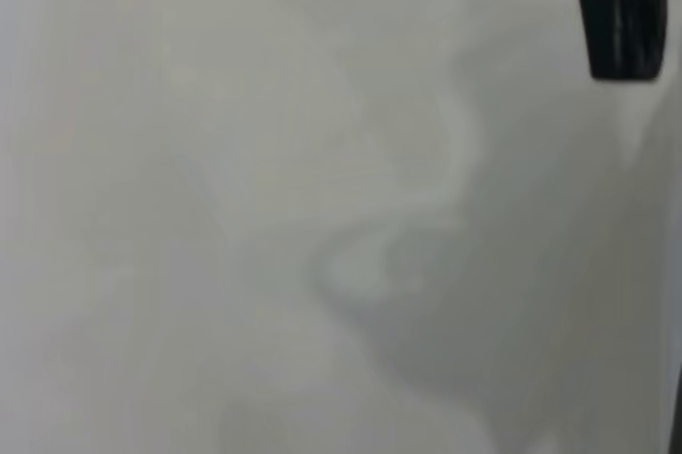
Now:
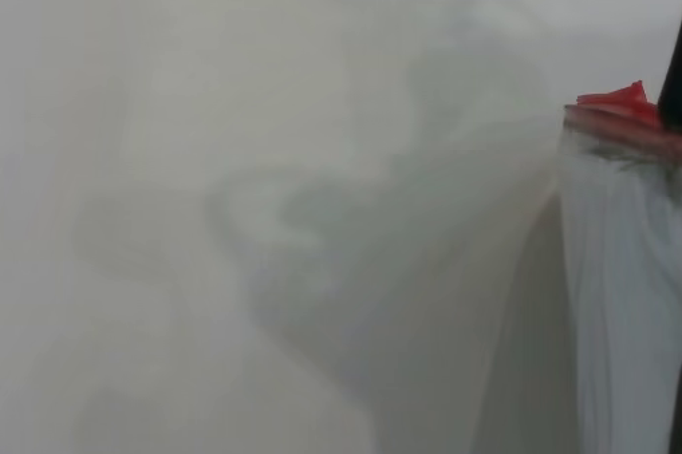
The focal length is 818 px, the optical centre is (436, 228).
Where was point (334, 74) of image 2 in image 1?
[380, 100]
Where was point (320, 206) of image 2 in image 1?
[409, 230]
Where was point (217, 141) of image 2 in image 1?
[298, 204]
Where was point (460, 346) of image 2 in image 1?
[582, 316]
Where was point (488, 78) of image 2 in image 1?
[526, 46]
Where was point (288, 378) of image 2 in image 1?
[433, 400]
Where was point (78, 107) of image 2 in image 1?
[172, 219]
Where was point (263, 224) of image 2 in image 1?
[363, 265]
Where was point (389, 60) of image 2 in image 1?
[426, 67]
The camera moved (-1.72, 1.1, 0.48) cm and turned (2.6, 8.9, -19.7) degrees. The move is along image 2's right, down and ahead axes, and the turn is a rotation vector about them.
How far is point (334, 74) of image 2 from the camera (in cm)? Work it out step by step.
In image 1: (380, 100)
Lens distortion: small
Corrected for the turn = (380, 100) rotated by (-2.6, -8.9, 19.7) degrees = (294, 102)
Shift in x = 294 − 334 = -40 px
Pixels from centre = 294 − 436 = -142 px
Depth = (focal length × move right − pixels from centre × move ahead) ÷ shift = (818 × (-1.72) − (-142) × 0.48) ÷ (-40) = (-1406.96 − (-68.16)) ÷ (-40) = -1338.8 ÷ (-40) = 33.5 cm
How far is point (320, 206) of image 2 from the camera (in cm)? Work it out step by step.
In image 1: (409, 230)
Lens distortion: small
Corrected for the turn = (409, 230) rotated by (-2.6, -8.9, 19.7) degrees = (277, 236)
Shift in x = 277 − 320 = -43 px
Pixels from centre = 277 − 436 = -159 px
Depth = (focal length × move right − pixels from centre × move ahead) ÷ shift = (818 × (-1.72) − (-159) × 0.48) ÷ (-43) = (-1406.96 − (-76.32)) ÷ (-43) = -1330.64 ÷ (-43) = 30.9 cm
